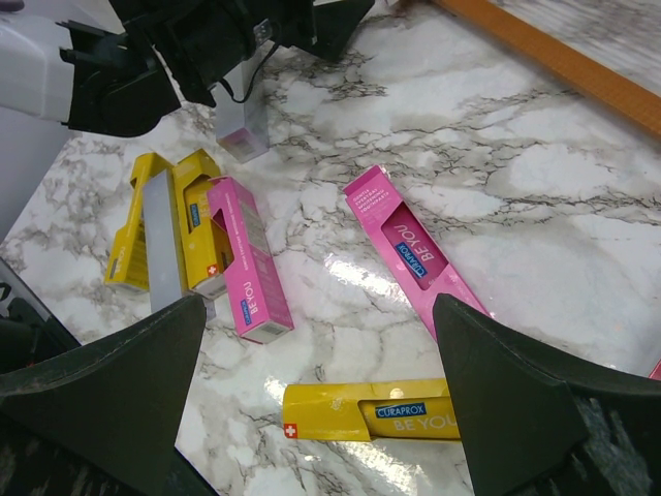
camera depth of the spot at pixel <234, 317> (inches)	12.9
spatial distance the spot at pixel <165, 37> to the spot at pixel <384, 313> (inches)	10.4
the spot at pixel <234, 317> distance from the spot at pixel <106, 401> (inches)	9.7
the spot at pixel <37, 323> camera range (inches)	19.7
